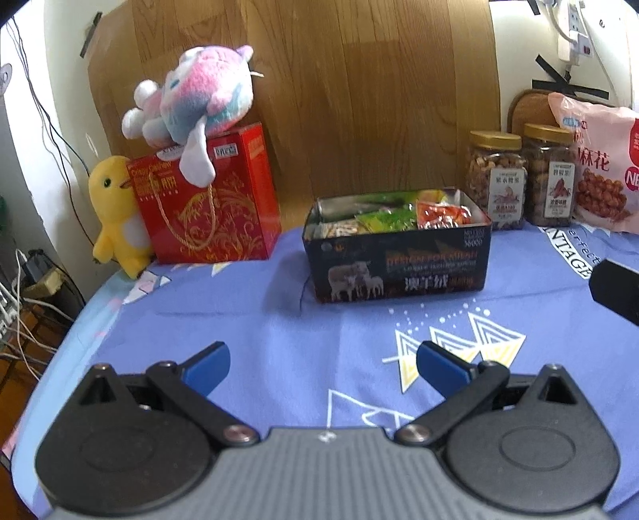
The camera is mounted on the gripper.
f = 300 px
est. distance the plush toy at (191, 104) to the yellow duck at (116, 212) (mm): 230
the dark tin box at (399, 259)/the yellow duck at (116, 212) closer to camera: dark tin box
the plush toy at (191, 104) observed depth (mm): 285
lens-to-red gift box at (207, 191) distance (mm): 374
depth offset the point at (482, 112) relative to the point at (211, 64) (mm): 109
